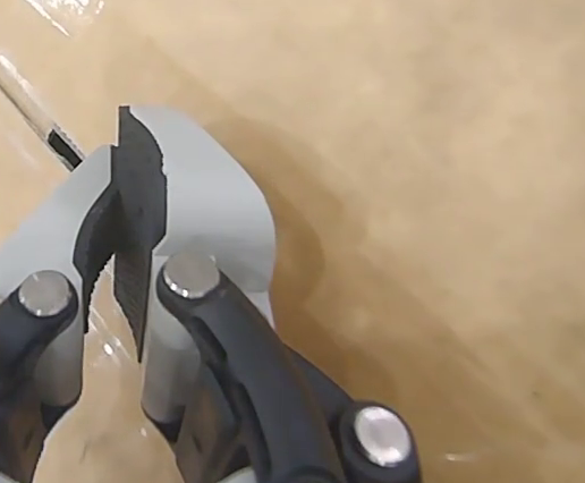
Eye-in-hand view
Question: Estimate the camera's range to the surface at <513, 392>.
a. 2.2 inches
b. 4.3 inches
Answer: b. 4.3 inches

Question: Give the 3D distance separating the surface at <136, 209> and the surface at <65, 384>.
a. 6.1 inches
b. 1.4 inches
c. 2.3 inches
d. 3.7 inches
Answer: b. 1.4 inches

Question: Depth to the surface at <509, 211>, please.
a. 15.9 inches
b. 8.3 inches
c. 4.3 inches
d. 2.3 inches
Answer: c. 4.3 inches

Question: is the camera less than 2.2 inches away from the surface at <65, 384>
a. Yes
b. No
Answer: b. No

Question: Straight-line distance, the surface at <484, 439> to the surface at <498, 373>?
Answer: 0.5 inches

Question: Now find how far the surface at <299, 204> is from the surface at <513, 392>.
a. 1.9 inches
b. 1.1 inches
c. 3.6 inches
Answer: a. 1.9 inches

